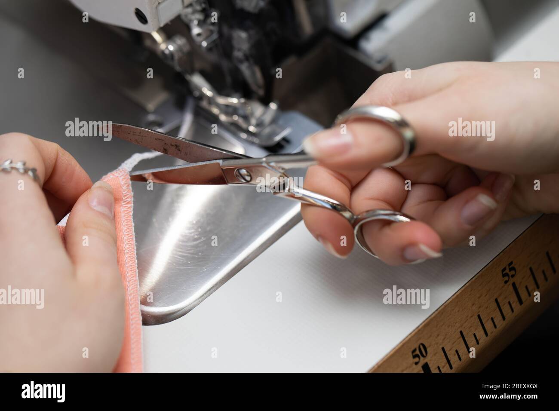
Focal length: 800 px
What's the z-distance of the point at 472,248 from the camera in meters? Tell me briefly. -> I'd say 0.319m.
What depth does the camera see the scissor handle at 345,212 at in meters? Tell me briefly. -> Looks like 0.298m.
Estimate depth: the scissors at 264,166. (Unit: meters) Tell me briefly. -> 0.291m or so.
Tell me the distance between the camera and the point at 503,292. (Unit: meters) Tell me briefly. -> The point at 503,292 sits about 0.312m away.
need distance the scissors at 264,166 to the scissor handle at 345,212
(Unit: meters) Tell me briefly. -> approx 0.035m
